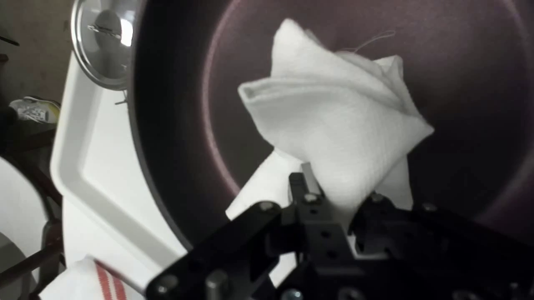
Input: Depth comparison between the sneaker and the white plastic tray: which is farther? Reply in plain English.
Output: The sneaker lies farther out.
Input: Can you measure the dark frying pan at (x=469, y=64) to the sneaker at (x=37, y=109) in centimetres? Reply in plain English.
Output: ~189.8cm
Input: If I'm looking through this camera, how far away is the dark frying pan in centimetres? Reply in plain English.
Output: Depth: 19.2cm.
